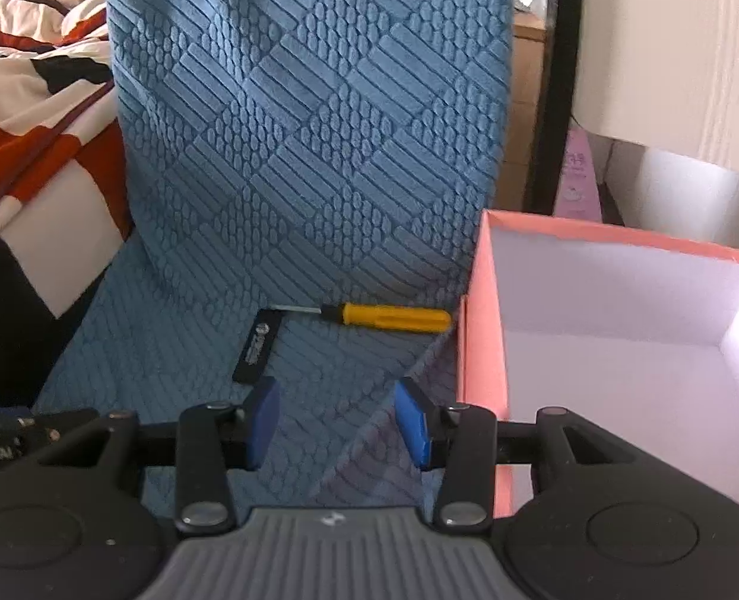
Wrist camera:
Q: Compute the depth of the white logo located at (257, 351) in camera coordinates.
A: 35.2 cm
Q: What's the range from the camera to the yellow handle located at (394, 317)?
A: 37.5 cm
Q: Depth of the spot at pixel (418, 541) from the viewer?
A: 5.3 cm
Q: Give an estimate of the distance between the spot at pixel (676, 124) and the blue textured cloth located at (317, 153).
A: 30.5 cm
Q: Could you estimate how far the spot at pixel (294, 20) is from the camera?
A: 28.1 cm
Q: Identify whichever of the spot at pixel (57, 23) and the spot at pixel (676, 124) lies farther from the camera.
A: the spot at pixel (57, 23)
Q: Find out if the spot at pixel (230, 274) is farther than 80 cm from the camera
Yes or no?
A: no
Q: How far off is the blue textured cloth located at (317, 153) from whoever took this picture?
A: 34.3 cm
